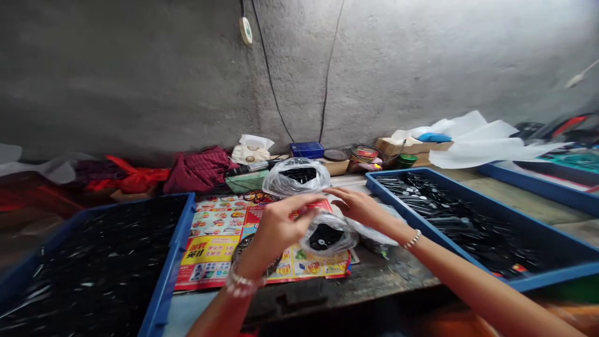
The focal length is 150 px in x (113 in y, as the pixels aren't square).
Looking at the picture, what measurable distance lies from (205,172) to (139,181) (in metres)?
0.275

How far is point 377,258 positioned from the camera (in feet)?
1.195

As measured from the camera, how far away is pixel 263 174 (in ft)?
1.823

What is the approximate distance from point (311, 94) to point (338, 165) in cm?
38.3

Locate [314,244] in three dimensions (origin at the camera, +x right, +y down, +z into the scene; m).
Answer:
(0.057, 0.269, 0.382)

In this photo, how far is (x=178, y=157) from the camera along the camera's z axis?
20.25 inches

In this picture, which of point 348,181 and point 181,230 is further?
point 348,181

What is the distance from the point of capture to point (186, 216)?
16.42 inches

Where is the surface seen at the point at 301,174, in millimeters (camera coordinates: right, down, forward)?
(32, 36, 499)

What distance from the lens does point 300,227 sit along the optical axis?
0.636 ft

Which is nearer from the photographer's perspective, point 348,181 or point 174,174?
point 174,174

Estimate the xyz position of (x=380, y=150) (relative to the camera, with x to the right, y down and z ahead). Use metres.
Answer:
(0.428, -0.108, 0.717)

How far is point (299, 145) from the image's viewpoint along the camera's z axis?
2.219 ft

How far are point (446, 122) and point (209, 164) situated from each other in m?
1.076

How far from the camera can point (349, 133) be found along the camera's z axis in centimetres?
69.1

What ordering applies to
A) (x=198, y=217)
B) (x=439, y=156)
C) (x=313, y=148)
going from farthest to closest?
(x=439, y=156), (x=313, y=148), (x=198, y=217)

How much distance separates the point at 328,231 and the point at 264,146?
18.52 inches

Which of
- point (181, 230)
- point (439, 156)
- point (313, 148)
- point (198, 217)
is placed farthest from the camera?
point (439, 156)

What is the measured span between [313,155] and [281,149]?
6.24 inches

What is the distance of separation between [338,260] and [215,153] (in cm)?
55.6

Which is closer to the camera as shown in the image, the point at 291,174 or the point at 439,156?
the point at 291,174

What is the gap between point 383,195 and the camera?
528 millimetres

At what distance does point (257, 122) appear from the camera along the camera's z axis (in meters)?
0.581
